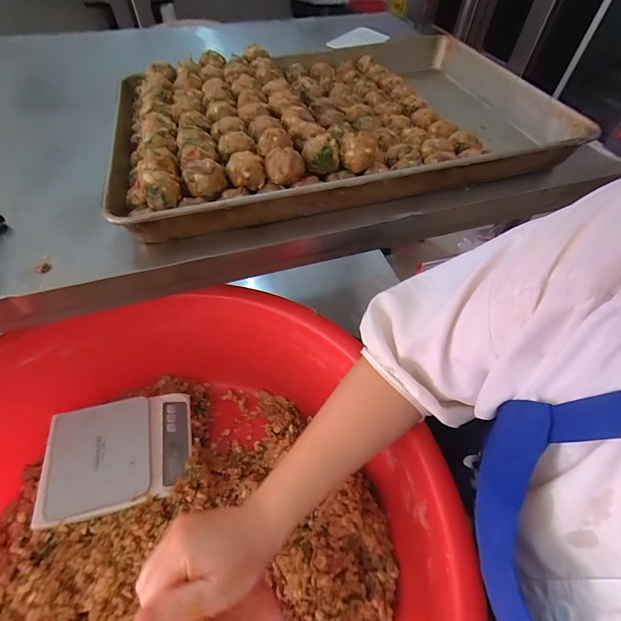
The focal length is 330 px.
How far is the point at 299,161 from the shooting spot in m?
0.370

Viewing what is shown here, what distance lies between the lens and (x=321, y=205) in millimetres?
394

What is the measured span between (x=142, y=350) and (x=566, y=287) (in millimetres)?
540

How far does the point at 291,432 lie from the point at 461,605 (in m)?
0.288

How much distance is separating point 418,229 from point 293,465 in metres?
0.325

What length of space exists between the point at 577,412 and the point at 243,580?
0.272 m

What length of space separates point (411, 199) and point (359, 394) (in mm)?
252

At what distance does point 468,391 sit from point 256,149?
0.349 meters

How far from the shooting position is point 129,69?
772 mm

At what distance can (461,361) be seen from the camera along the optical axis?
0.281m

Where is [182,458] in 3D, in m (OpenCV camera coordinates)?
(-0.186, 0.216, 0.488)

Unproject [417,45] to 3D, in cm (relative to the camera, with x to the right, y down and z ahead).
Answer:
(18.9, -46.9, 59.1)

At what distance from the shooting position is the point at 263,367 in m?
0.555

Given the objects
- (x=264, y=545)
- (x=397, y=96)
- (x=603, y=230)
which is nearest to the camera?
(x=603, y=230)

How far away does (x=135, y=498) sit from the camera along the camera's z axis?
1.436 feet

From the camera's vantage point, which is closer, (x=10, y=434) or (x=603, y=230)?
(x=603, y=230)

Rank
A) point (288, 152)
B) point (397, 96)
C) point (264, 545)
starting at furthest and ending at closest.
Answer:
point (397, 96) > point (288, 152) > point (264, 545)

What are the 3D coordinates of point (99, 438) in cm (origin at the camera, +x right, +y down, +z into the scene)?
(-29.6, 18.0, 46.9)

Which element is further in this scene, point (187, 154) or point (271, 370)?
point (271, 370)

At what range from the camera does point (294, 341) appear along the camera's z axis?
1.597 feet

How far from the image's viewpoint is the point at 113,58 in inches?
29.71

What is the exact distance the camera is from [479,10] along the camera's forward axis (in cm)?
182.0

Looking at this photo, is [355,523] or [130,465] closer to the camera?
[355,523]
